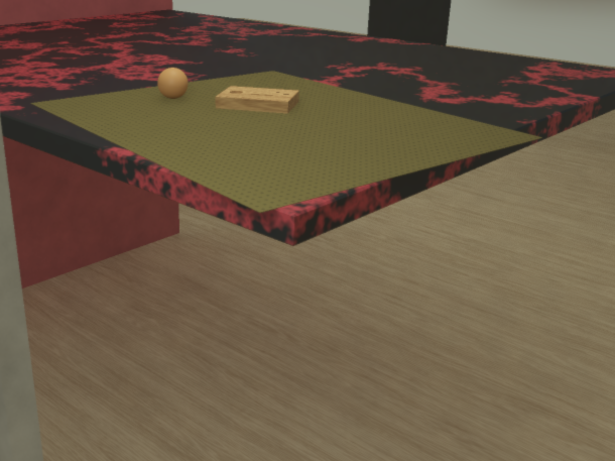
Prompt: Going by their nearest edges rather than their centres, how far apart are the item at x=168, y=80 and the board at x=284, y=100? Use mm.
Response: 50 millimeters.

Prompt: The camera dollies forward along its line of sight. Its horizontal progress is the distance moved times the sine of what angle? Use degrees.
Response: 68°.

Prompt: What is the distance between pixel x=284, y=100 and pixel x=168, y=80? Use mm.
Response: 158 millimeters.

